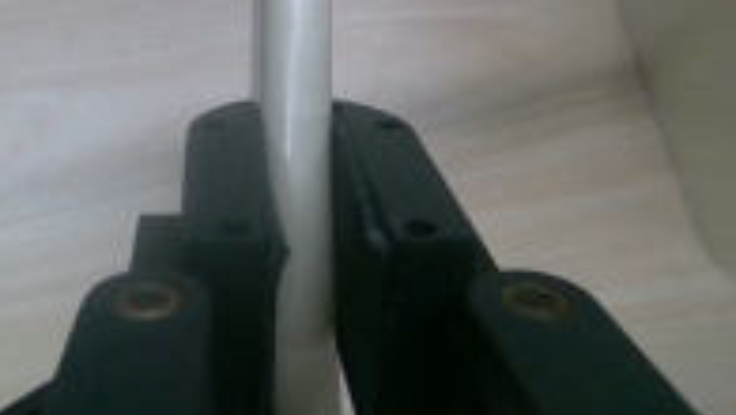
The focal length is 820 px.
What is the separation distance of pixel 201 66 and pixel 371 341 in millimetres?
213

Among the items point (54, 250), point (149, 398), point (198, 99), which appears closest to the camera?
point (149, 398)

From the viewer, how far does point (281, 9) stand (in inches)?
3.79

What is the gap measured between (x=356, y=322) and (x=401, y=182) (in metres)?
0.015

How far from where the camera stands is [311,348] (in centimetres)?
9.4

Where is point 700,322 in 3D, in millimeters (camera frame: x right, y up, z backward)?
(115, -39, -322)

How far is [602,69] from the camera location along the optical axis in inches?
12.79

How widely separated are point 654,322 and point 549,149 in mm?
70

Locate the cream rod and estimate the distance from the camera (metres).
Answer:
(292,9), 0.096 metres

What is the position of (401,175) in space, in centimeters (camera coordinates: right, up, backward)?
(0.3, 0.4, -9.0)

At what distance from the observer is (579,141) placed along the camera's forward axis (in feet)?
1.043

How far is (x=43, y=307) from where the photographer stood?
254mm

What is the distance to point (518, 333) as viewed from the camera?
0.240 feet

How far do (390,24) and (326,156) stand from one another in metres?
0.214

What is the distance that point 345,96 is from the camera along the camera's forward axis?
0.962 feet

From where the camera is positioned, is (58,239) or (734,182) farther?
(734,182)

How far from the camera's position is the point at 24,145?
0.258 metres

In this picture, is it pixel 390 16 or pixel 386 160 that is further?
pixel 390 16
